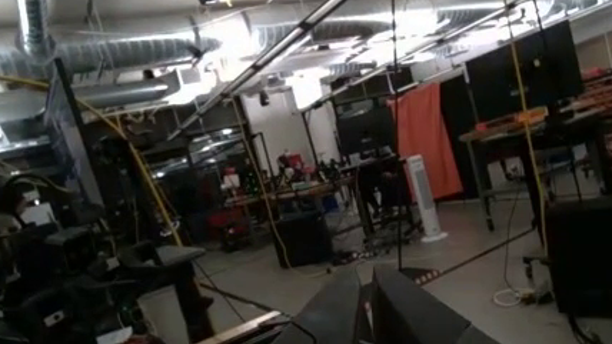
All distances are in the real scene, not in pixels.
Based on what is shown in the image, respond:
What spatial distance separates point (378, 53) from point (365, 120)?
1.350 meters

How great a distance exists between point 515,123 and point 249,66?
3.133 metres

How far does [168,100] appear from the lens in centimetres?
547.4

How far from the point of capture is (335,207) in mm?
5129

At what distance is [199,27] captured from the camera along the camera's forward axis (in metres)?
4.629

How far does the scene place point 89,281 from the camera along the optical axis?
535 mm

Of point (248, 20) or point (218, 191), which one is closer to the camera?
point (248, 20)

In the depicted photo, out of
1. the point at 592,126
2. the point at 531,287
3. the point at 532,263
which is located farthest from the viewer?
the point at 532,263

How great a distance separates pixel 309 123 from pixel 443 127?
5.186 feet

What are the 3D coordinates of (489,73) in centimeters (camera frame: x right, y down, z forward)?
(112.5, -60.0, 285.8)

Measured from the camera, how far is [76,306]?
1.697 feet

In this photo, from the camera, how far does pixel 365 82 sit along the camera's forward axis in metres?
5.577

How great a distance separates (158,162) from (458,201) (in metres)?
3.578

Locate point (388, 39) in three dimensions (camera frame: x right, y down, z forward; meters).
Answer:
(0.992, -1.588, 5.688)

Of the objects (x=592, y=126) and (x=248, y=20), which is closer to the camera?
(x=592, y=126)

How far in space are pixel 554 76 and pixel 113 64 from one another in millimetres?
3584

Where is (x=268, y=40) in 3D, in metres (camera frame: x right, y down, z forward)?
(-0.392, -1.368, 4.994)

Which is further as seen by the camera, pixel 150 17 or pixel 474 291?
pixel 150 17

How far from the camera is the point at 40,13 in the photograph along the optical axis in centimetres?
342.2

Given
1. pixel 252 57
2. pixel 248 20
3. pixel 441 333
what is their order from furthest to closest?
pixel 252 57 > pixel 248 20 > pixel 441 333

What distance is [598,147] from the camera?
8.411 feet

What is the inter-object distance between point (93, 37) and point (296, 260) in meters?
2.804

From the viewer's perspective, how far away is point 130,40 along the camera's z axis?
427.5 centimetres
